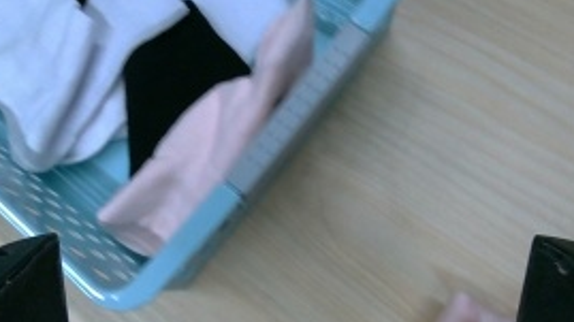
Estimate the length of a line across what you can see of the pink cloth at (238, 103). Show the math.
True span ≈ 14.3 cm
Opposite edges: (122, 240), (313, 17)
Apparent span = √((313 - 122)² + (240 - 17)²) = 294 px
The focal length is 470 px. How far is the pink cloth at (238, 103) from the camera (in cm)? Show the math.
Depth = focal length × true span / apparent span = 470 × 14.3 / 294 = 22.9 cm
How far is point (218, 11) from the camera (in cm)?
27.4
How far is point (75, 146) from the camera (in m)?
0.265
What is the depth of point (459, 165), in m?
0.241
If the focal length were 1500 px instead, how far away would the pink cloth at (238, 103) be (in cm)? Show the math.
Depth = focal length × true span / apparent span = 1500 × 14.3 / 294 = 73.0 cm
